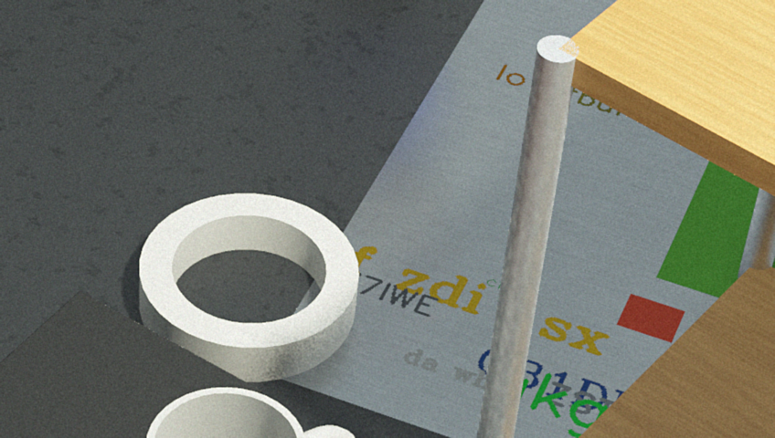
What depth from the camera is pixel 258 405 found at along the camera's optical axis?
3.333 feet

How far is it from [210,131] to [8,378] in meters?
0.256

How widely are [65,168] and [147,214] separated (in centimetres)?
5.5

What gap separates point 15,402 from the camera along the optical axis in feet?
3.546

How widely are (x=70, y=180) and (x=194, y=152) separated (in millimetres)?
68

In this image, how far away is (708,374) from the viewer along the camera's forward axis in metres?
1.184

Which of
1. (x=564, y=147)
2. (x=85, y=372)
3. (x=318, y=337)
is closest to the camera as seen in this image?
(x=85, y=372)

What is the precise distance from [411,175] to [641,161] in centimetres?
12.6

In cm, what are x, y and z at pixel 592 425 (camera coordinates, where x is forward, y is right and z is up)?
(115.4, 9.7, -9.8)

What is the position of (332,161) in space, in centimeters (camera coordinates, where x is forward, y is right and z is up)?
(129.6, -2.9, 3.1)

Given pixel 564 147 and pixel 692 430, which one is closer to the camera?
pixel 692 430

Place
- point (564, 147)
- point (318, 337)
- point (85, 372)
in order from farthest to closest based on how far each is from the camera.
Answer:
1. point (564, 147)
2. point (318, 337)
3. point (85, 372)

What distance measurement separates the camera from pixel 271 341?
1.163 meters

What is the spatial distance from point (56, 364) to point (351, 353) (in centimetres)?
16.2

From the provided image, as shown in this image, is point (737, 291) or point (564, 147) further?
point (564, 147)

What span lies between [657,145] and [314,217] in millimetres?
211

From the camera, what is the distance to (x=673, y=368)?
1186 mm

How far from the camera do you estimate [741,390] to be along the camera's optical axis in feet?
3.866

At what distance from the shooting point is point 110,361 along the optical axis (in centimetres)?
110.3

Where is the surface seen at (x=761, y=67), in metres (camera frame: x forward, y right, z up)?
(0.906, 0.139, 0.056)

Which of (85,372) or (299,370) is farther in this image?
(299,370)

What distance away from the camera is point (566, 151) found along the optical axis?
4.318 feet

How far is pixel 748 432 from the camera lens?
45.61 inches
